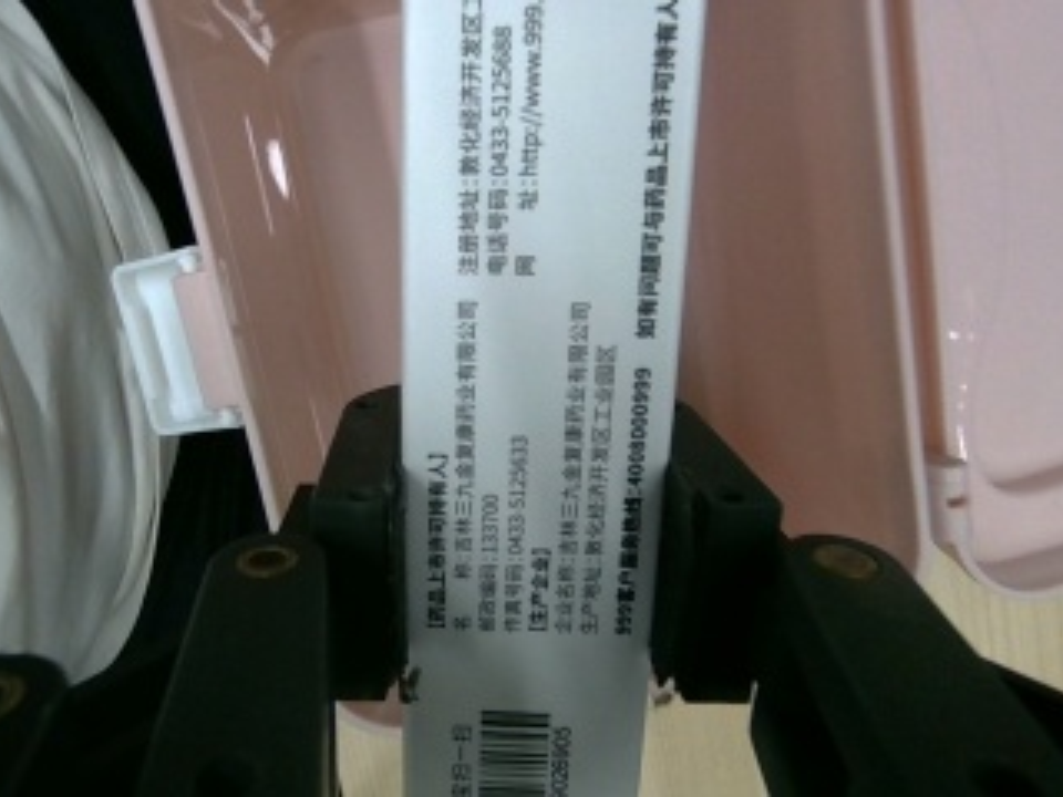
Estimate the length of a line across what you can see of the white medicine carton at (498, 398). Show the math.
Actual size ≈ 3.0 cm
Edges: (403, 398), (672, 398)
Apparent size = 672 - 403 = 269 px
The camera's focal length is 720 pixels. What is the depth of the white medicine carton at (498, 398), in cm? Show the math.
Depth = focal length × actual size / apparent size = 720 × 3.0 / 269 = 8.0 cm
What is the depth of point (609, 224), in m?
0.076
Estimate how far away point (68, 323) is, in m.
0.298
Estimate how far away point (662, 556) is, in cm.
8.1
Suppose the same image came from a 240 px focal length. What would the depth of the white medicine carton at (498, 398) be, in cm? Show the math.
Depth = focal length × actual size / apparent size = 240 × 3.0 / 269 = 2.7 cm
